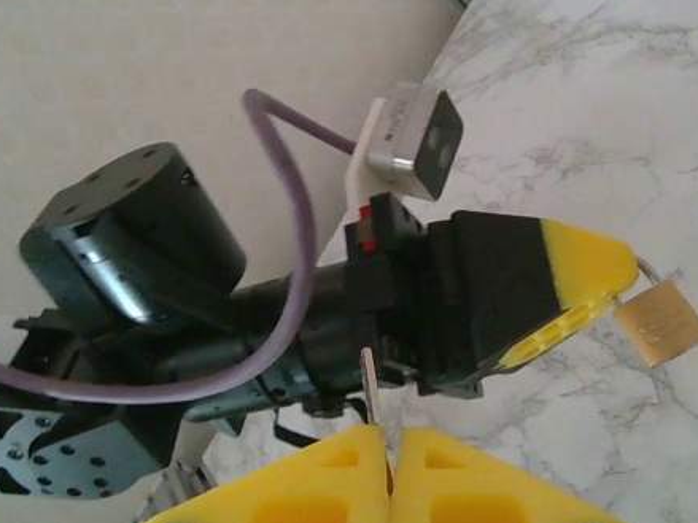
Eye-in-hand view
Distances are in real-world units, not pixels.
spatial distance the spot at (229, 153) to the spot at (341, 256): 7.7 in
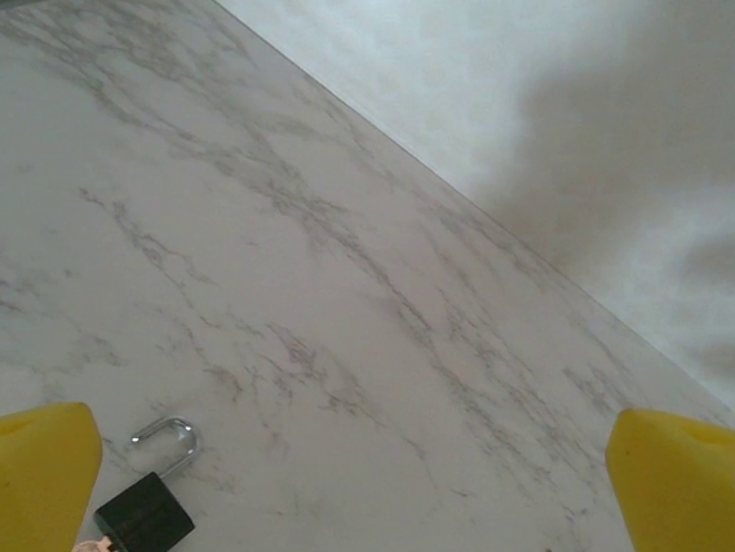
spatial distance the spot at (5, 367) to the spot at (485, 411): 12.4 in
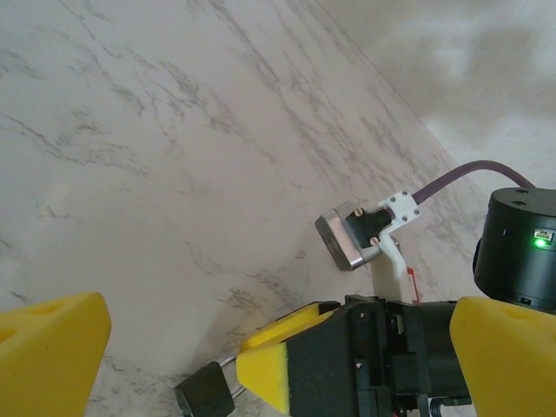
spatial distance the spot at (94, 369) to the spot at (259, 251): 7.7 in
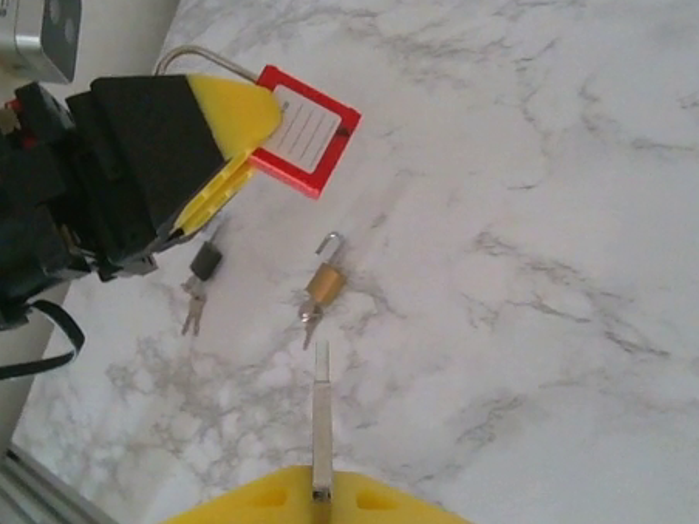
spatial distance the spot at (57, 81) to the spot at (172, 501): 13.3 in
